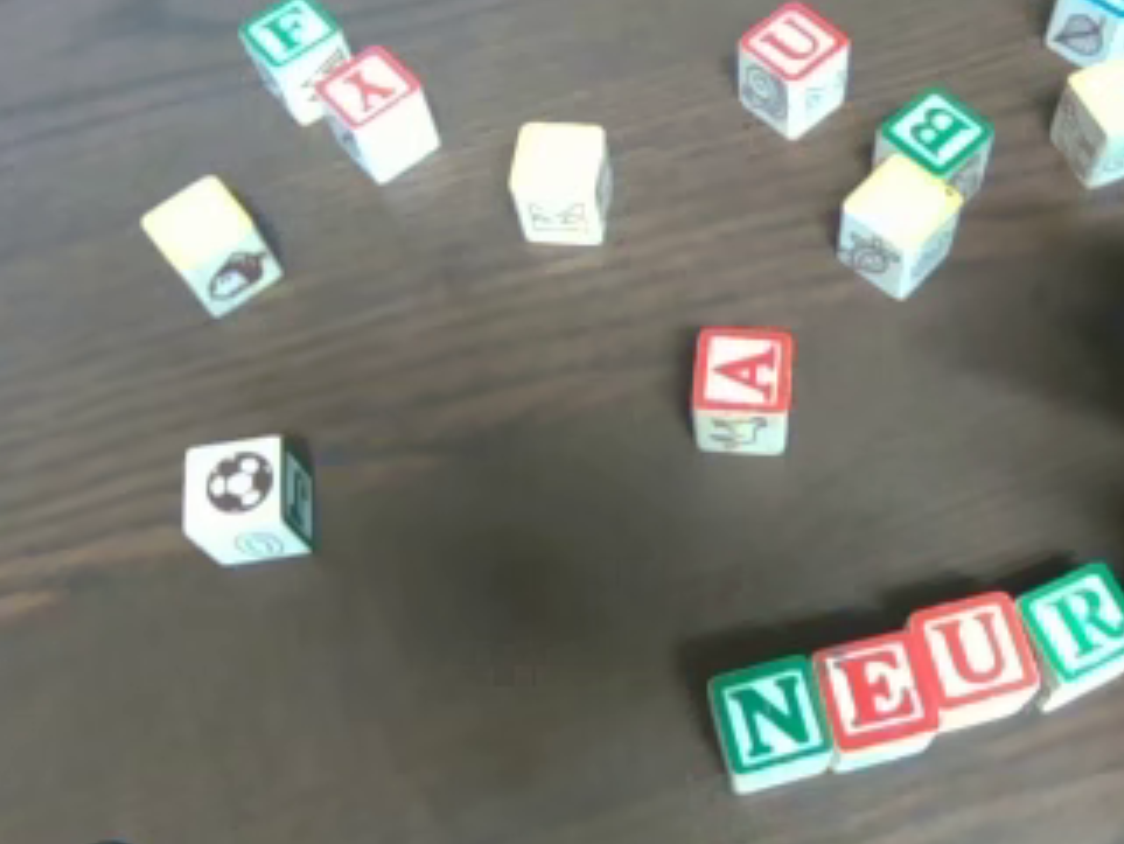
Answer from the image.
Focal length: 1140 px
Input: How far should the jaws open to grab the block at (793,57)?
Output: 41 millimeters.
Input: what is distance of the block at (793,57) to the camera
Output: 407 millimeters.
